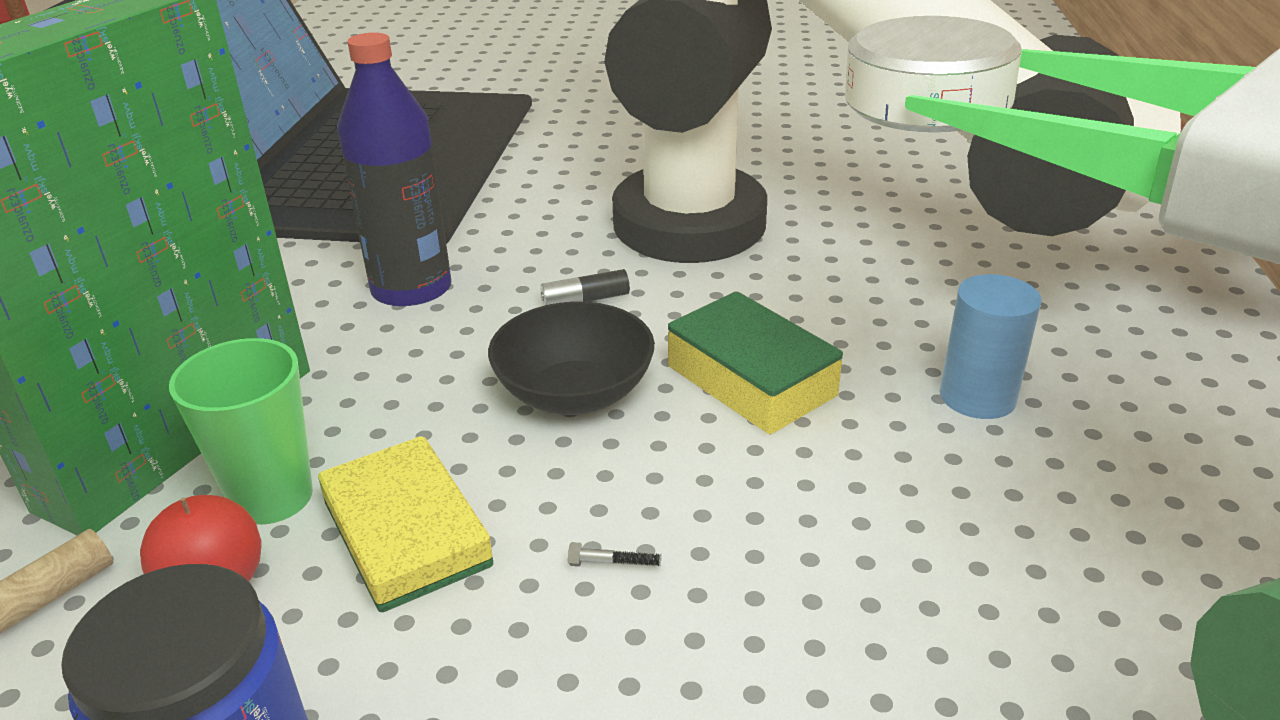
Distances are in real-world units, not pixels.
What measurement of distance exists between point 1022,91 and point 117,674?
616mm

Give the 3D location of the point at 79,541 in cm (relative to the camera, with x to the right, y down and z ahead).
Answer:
(-32.3, 10.5, 59.7)

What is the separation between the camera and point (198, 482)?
0.675 metres

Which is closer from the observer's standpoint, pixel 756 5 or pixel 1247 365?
pixel 1247 365

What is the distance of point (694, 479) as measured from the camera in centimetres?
66.7

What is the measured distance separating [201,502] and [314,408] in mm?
168

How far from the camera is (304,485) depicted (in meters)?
0.647

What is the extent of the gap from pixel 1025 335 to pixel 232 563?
50.3 cm

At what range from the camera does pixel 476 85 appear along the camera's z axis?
125.2 cm

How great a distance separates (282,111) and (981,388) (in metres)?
0.782

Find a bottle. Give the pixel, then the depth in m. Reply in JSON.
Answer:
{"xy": [392, 180], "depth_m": 0.782}

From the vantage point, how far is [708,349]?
0.718 m

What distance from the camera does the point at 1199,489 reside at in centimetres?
65.0

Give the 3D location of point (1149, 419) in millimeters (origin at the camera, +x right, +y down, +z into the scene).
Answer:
(348, 41, 707)

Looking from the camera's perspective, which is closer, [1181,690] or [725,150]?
[1181,690]

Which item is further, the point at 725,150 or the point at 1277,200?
the point at 725,150

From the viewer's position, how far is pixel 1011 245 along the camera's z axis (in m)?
0.906

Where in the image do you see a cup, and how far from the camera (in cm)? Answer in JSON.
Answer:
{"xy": [252, 432], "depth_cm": 59.2}

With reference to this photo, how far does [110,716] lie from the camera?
0.387m
